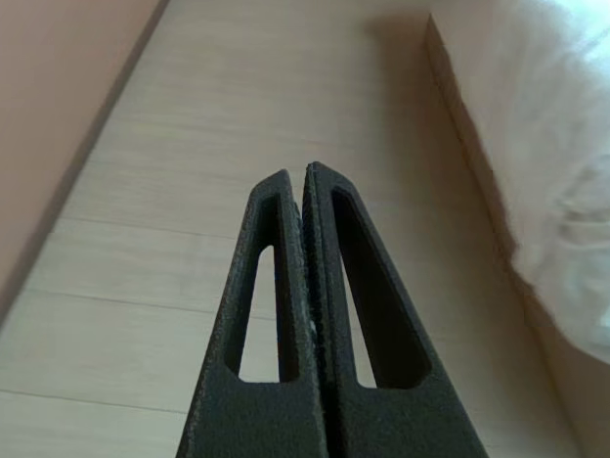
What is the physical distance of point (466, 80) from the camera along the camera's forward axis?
3.453 ft

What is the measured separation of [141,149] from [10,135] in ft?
1.535

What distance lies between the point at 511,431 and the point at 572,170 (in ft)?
1.515

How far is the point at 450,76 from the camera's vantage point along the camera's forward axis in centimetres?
167.1

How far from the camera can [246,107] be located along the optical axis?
62.07 inches

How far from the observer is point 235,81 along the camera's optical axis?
1.685 meters

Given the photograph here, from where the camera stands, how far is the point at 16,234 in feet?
3.207

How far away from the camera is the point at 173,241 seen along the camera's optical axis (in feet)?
3.776

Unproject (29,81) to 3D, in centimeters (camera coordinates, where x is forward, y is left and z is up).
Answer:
(95.7, 43.3, 23.1)

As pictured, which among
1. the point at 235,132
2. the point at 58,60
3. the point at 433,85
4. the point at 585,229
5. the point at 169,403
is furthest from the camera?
the point at 433,85

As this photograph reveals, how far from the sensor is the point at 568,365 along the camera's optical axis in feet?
3.179

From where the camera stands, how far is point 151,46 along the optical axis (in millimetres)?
1781

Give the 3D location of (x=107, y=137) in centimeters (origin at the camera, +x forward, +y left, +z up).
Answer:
(138.6, 44.5, 20.5)

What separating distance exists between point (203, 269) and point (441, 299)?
0.415 metres

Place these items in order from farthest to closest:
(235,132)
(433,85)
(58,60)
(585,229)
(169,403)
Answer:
(433,85) → (235,132) → (58,60) → (169,403) → (585,229)

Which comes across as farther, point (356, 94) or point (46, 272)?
point (356, 94)

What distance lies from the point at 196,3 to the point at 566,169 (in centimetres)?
171.8

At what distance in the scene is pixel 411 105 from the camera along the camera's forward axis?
5.571 ft

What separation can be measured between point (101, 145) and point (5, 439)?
0.727 metres

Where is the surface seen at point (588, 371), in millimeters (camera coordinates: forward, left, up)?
(914, -385, -195)

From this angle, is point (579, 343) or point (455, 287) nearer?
point (579, 343)

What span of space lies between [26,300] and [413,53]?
4.634ft
